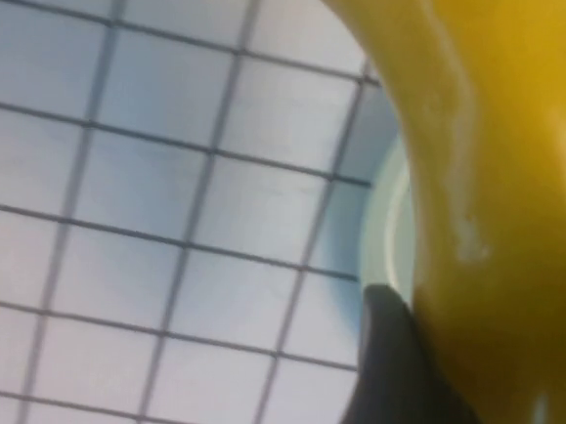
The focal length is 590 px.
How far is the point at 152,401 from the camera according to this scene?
24.8cm

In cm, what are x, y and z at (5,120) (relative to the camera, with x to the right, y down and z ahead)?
(-10.7, -3.5, 23.0)

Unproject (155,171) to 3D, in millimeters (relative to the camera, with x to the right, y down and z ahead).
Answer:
(-51, -16, 236)

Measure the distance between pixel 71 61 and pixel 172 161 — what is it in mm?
54

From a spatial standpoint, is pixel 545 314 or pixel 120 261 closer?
pixel 545 314

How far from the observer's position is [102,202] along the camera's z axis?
23.6cm

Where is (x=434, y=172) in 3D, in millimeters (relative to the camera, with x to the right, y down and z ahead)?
(24, -6, 95)

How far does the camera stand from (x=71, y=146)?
23.3cm

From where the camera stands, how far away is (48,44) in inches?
8.99

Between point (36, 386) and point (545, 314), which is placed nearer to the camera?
point (545, 314)

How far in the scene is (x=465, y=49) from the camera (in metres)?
0.083

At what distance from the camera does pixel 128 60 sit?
0.231 m

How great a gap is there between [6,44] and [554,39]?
208 mm

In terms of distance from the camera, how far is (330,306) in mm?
247

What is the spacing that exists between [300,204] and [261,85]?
0.050 metres

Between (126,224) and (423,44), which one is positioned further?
(126,224)

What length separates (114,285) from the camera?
24.0 cm

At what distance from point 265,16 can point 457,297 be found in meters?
0.168

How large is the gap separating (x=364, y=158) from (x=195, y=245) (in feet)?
0.251

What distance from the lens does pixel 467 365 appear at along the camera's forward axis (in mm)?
92

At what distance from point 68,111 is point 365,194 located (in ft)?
0.398
